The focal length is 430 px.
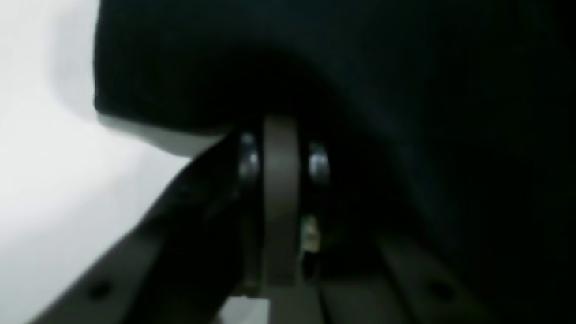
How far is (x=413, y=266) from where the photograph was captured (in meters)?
0.07

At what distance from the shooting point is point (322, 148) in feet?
0.32

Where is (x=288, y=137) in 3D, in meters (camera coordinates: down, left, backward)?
(-0.006, 0.000, -0.100)

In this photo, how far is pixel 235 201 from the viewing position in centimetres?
9.0

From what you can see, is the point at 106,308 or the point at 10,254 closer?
the point at 106,308

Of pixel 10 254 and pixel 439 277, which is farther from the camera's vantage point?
pixel 10 254

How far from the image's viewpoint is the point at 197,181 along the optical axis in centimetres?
9.0

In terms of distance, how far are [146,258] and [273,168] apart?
3.6 centimetres

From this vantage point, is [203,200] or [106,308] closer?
[106,308]

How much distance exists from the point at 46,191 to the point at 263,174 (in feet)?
0.19

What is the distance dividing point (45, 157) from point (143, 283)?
0.06m

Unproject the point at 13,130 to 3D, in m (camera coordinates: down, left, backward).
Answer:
(-0.008, 0.071, -0.108)

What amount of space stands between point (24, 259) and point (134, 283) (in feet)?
0.21

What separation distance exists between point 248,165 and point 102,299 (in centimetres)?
4.1

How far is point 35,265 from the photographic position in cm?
10.9

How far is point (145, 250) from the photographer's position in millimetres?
72

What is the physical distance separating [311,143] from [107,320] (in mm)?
56

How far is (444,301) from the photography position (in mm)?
64

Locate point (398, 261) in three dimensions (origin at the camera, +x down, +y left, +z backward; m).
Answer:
(0.016, -0.018, -0.072)

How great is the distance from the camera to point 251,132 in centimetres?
10.0

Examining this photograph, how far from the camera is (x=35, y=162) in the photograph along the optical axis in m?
0.11
